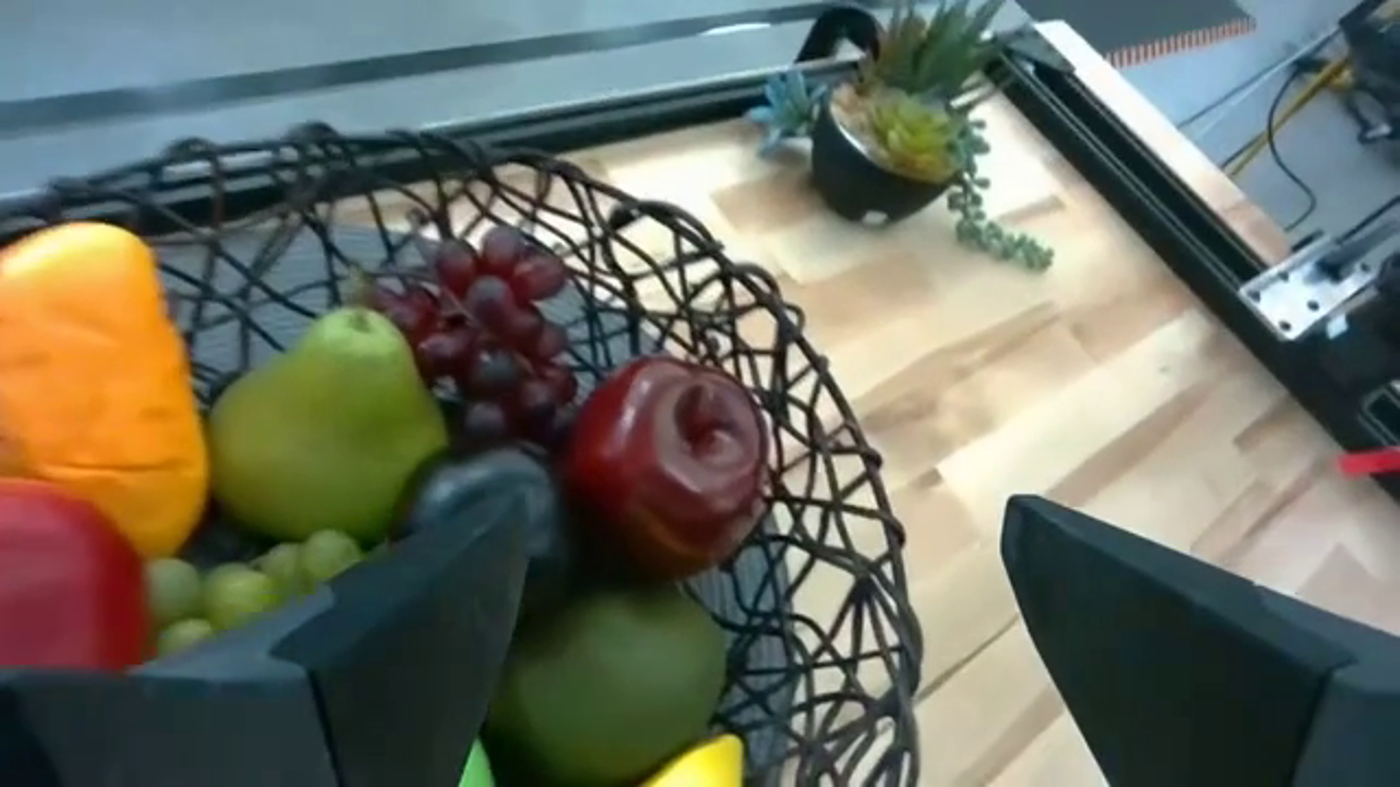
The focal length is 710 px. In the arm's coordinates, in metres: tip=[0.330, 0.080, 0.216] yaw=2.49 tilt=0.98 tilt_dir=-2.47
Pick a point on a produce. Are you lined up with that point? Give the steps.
Produce: at (668, 462)
Spot straight below the gripper: (584, 695)
Error right in the picture: about 0.012 m
Error up in the picture: about 0.062 m
Picture right, in the arm's axes = (cos(yaw), sin(yaw)) = (cos(2.49), sin(2.49)) = (-0.795, 0.606)
Picture up, in the arm's axes = (-sin(yaw), cos(yaw)) = (-0.606, -0.795)
Move = error right * picture right + error up * picture up = 0.012 * (-0.795, 0.606) + 0.062 * (-0.606, -0.795) = (-0.047, -0.042) m
Goal = tip + move = (0.330, 0.080) + (-0.047, -0.042) = (0.283, 0.038) m
Length of the move = sqrt((-0.047)^2 + (-0.042)^2) = 0.063 m
Lined up (within 0.02 m)? 0.063 >= 0.02, so no
